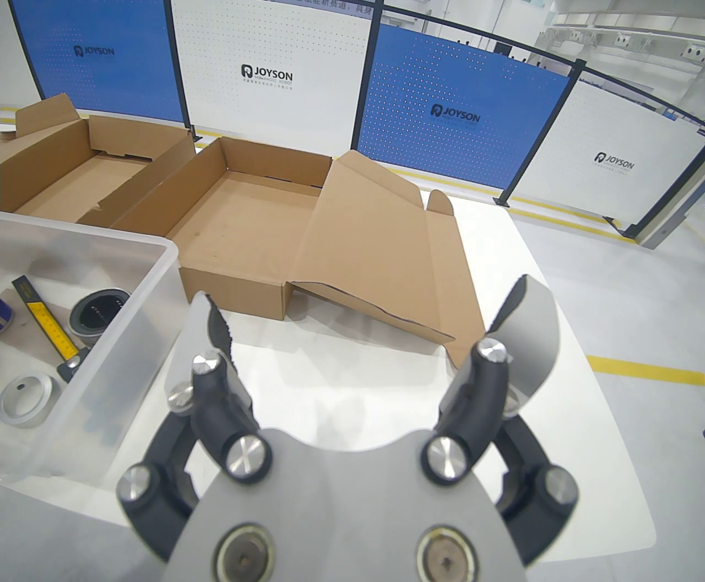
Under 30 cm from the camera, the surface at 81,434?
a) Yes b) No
a) Yes
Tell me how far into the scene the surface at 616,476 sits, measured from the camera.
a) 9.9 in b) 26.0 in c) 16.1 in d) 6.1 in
a) 9.9 in
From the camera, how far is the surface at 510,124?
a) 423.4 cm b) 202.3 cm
b) 202.3 cm
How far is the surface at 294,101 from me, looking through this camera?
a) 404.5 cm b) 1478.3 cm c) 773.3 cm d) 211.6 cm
d) 211.6 cm
